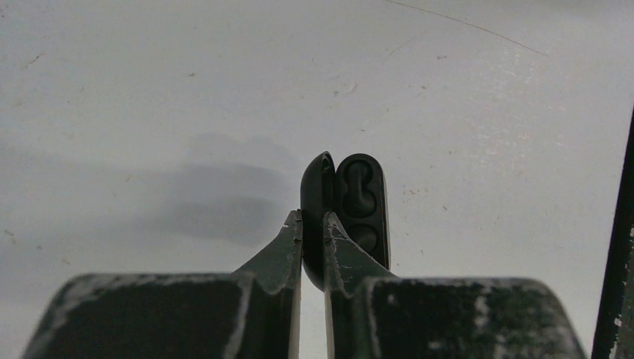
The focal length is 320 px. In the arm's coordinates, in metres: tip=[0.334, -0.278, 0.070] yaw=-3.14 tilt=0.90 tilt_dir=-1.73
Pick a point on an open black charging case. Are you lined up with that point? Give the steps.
Open black charging case: at (350, 196)
Where the gripper would land if lowered vertically: (315, 221)
Offset right in the picture ≈ 0.016 m
Offset up in the picture ≈ 0.012 m
Picture right, in the arm's axes = (cos(yaw), sin(yaw)) = (cos(-3.14), sin(-3.14)) = (-1.000, -0.002)
Picture up, in the arm's axes = (-sin(yaw), cos(yaw)) = (0.002, -1.000)
Move = offset right × picture right + offset up × picture up = 0.016 × (-1.000, -0.002) + 0.012 × (0.002, -1.000) = (-0.016, -0.012) m
Target = tip + move = (0.334, -0.278) + (-0.016, -0.012) = (0.318, -0.290) m
Length of the move = √((-0.016)² + (-0.012)²) = 0.02000 m
Lined up (within 0.02 m)? 0.02000 ≥ 0.02, so no
